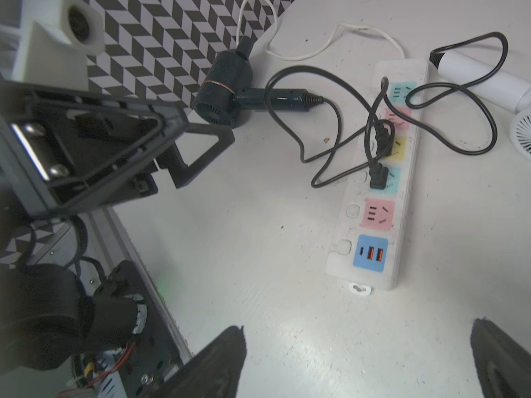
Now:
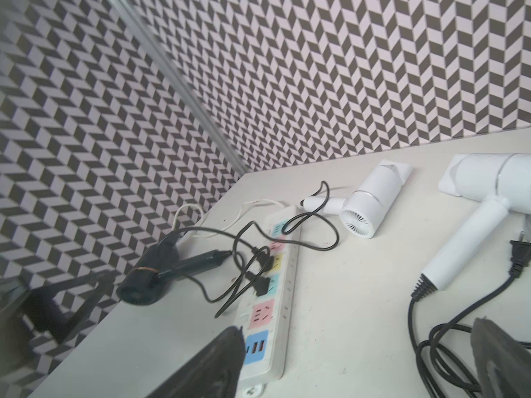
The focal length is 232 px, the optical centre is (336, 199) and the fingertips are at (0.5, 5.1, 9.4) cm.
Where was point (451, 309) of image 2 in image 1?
out of view
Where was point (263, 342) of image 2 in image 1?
[381, 251]
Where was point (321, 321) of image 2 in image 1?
[449, 251]
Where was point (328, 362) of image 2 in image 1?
[454, 304]
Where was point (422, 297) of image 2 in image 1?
out of view
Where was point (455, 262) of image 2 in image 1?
out of view
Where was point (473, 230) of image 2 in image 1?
out of view
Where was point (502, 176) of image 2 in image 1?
out of view
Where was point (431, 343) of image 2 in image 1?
out of view
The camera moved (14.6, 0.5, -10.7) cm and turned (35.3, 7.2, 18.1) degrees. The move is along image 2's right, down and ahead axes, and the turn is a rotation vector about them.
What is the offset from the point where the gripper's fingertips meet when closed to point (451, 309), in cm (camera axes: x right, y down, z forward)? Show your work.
In image 1: out of view, so can't triangulate
Depth by eye ≈ 25.8 cm
Right of the camera ≈ 12.7 cm
Down from the camera ≈ 11.4 cm
Offset = (right, down, depth) - fingertips = (12.7, 11.4, 25.8) - (0.5, 5.1, 9.4) = (12.2, 6.3, 16.4) cm
Is that point where the fingertips would close? no
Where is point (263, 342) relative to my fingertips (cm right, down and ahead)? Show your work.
In image 1: (381, 251)
Lens distortion: small
With the camera's turn undone = (381, 251) rotated by (-35.3, -7.2, -18.1) degrees = (411, 425)
Shift in x = 411 - 263 = 148 px
Pixels from centre = 411 - 336 = 75 px
Depth = (focal length × move right - pixels from centre × move ahead) / shift = (232 × 14.6 - 75 × (-10.7)) / 148 = (3387.2 - (-802.5)) / 148 = 4189.7 / 148 = 28.3 cm
Right of the camera ≈ -9.0 cm
Down from the camera ≈ 16.3 cm
Offset = (right, down, depth) - fingertips = (-9.0, 16.3, 28.3) - (0.5, 5.1, 9.4) = (-9.5, 11.2, 18.9) cm
Is that point where the fingertips would close? no
